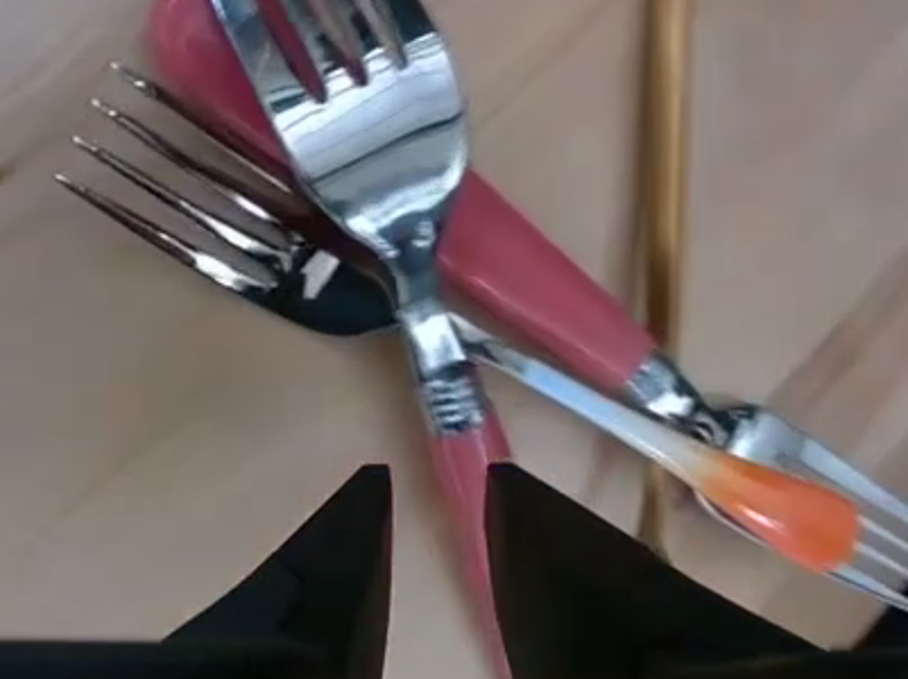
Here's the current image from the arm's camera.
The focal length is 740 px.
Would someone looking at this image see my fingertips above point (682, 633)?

Yes

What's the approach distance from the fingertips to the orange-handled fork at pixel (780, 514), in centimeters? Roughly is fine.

About 4 cm

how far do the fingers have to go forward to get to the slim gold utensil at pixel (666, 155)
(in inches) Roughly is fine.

About 2 in

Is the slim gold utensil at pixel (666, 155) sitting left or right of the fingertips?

Right

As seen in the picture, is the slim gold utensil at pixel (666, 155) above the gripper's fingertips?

Yes

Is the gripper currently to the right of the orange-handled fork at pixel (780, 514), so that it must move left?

No

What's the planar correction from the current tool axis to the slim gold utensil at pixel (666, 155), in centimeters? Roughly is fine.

Right by 5 cm and up by 5 cm

